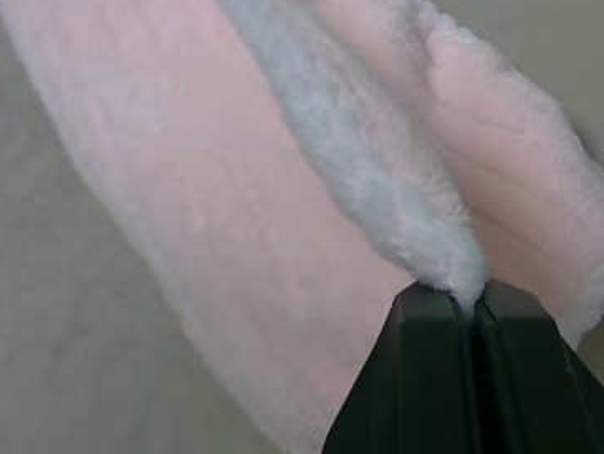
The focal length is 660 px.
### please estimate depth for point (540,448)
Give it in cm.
5.9 cm

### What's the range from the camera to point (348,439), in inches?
2.6 in

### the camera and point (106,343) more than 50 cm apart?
nope

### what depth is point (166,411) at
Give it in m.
0.177 m

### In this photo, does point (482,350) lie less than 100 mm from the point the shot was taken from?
yep

